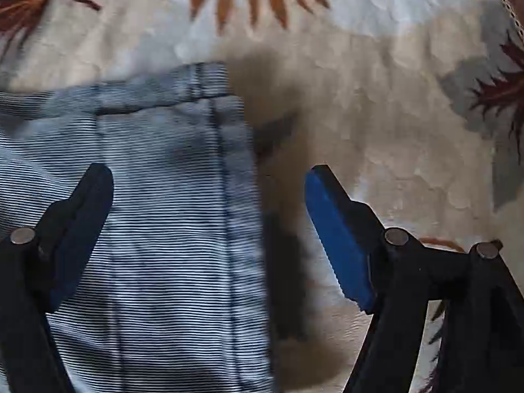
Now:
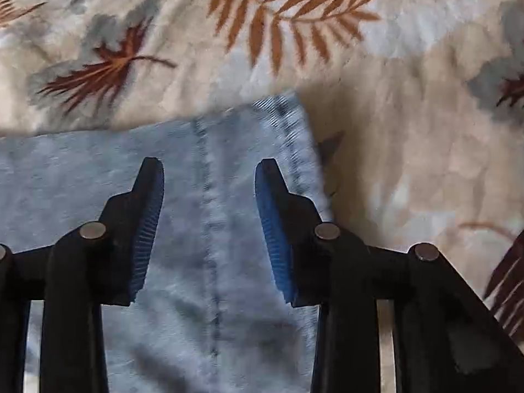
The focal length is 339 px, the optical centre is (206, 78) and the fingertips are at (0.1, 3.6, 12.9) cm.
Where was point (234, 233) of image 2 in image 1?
[147, 236]
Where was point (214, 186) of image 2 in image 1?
[129, 171]
